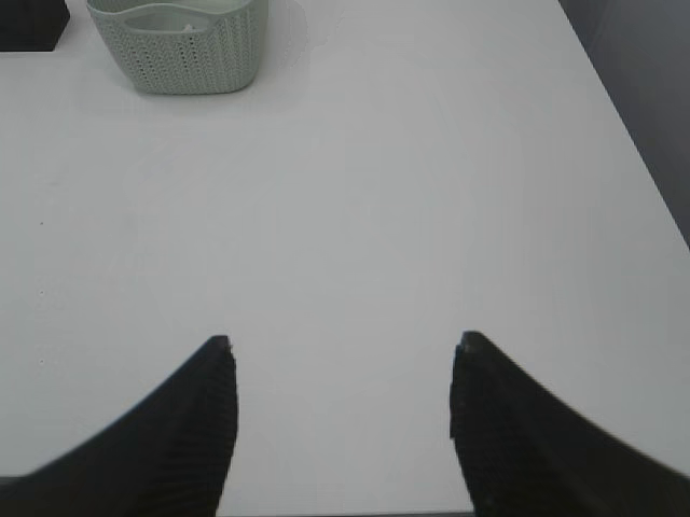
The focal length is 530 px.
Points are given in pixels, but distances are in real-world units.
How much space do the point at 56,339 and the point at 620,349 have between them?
385mm

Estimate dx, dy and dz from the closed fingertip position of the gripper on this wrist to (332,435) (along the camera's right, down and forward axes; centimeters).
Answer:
(-0.8, 9.6, 20.6)

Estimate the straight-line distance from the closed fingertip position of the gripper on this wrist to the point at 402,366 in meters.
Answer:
0.24

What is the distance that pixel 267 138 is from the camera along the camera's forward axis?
1.606 ft

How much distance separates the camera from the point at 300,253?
1.344 ft

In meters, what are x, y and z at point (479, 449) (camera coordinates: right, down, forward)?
(0.025, 0.040, 0.100)

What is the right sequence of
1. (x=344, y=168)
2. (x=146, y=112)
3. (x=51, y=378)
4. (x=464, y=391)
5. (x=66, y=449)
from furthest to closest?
1. (x=146, y=112)
2. (x=344, y=168)
3. (x=51, y=378)
4. (x=66, y=449)
5. (x=464, y=391)

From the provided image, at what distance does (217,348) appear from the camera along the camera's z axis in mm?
108

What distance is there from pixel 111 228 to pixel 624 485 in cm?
42.0

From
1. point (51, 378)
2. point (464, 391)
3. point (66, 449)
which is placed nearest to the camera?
point (464, 391)

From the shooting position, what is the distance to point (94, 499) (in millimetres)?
62

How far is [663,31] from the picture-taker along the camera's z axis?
56.0 cm

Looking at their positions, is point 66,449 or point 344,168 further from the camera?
point 344,168

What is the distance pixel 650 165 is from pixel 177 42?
51.2cm

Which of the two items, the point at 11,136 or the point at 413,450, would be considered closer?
the point at 413,450

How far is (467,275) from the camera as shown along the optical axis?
15.76 inches

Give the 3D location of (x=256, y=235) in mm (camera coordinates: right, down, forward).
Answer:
(-72, -2, 420)

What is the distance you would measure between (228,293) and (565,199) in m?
0.29

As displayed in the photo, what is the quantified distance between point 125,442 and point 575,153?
0.48 meters

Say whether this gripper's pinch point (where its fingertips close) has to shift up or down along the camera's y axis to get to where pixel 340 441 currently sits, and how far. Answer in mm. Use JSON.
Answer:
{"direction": "down", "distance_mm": 99}

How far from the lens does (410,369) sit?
1.161 feet

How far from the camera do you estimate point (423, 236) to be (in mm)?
422

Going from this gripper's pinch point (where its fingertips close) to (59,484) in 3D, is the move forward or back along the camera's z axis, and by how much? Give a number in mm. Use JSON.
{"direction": "back", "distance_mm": 55}

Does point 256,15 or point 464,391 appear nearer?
point 464,391

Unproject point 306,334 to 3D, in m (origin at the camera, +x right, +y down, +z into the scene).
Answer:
(-0.028, 0.067, 0.368)

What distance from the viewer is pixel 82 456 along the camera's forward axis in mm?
73

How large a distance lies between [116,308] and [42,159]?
0.18 meters
